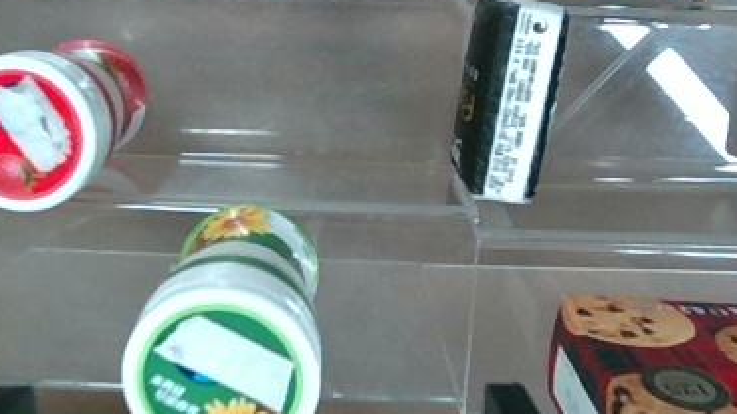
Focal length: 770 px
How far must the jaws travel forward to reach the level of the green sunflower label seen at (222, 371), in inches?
1.9
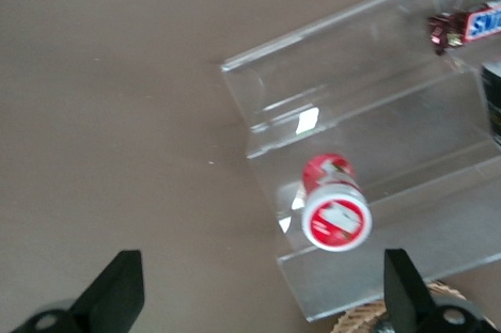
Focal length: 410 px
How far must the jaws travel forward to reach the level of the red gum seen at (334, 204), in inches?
6.5
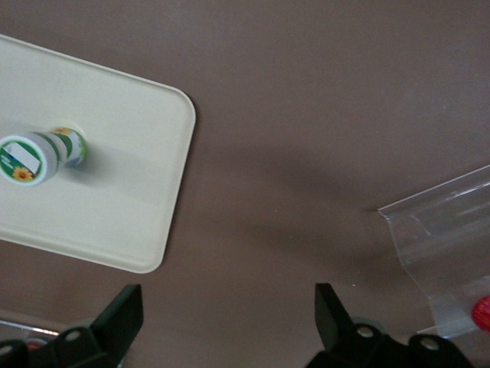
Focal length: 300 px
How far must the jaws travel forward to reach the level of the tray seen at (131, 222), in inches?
10.2
